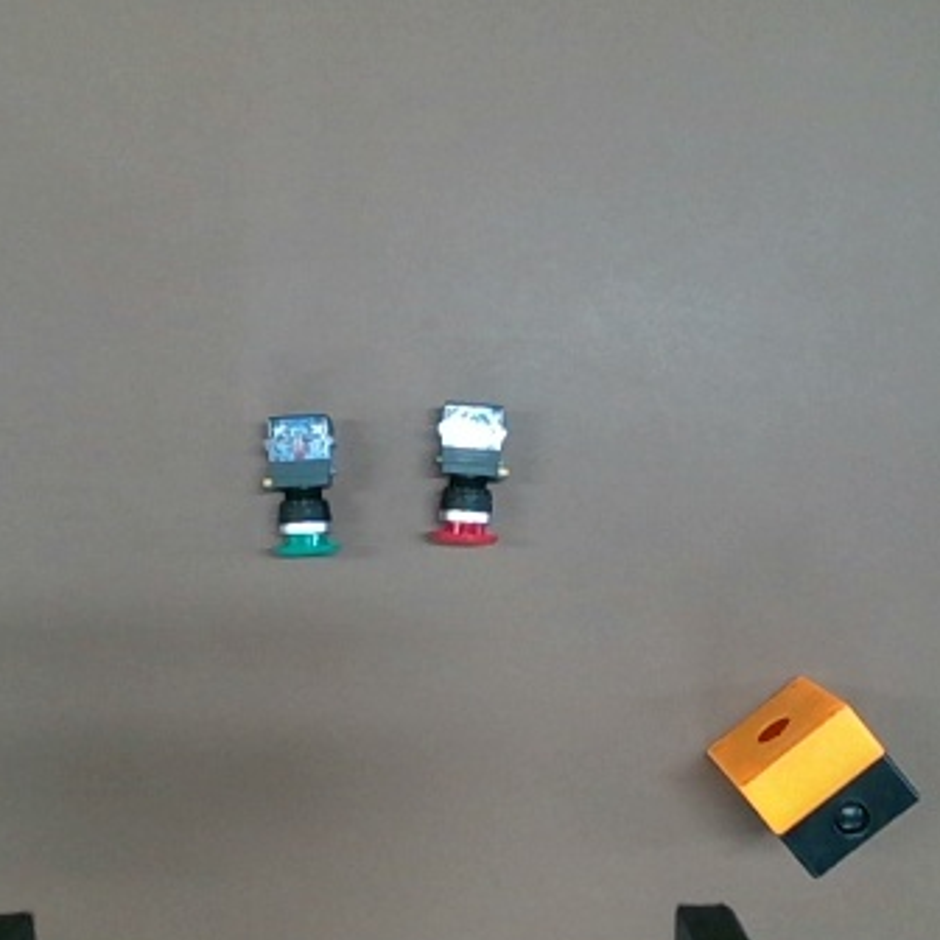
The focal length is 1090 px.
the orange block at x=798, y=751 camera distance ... 564 mm.
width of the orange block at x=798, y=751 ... 71 mm.
